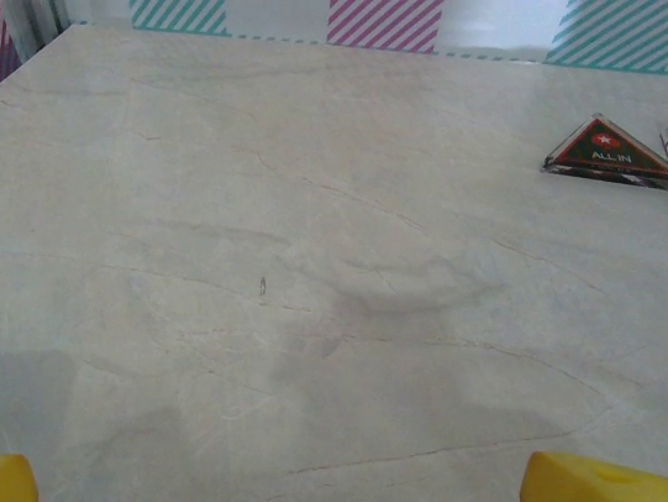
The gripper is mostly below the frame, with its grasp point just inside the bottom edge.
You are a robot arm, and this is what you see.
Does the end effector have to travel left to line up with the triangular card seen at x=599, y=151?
Nope.
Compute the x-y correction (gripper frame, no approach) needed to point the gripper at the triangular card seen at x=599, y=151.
18.0 cm right, 2.9 cm up.
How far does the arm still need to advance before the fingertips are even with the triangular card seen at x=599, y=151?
20.5 cm.
